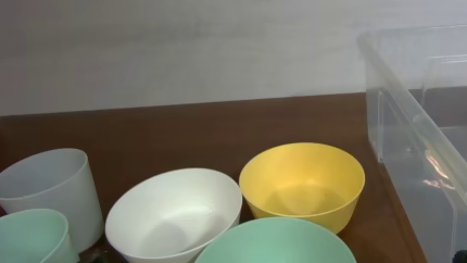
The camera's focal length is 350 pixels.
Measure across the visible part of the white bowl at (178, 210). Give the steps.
Actual size ~ 11.6 cm
Opposite edges: (130, 262), (215, 171)
Size in pixels = sqrt((215 - 130)**2 + (262 - 171)**2) = 125 px
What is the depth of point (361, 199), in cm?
37.4
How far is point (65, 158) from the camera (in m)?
0.34
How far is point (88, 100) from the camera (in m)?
0.62
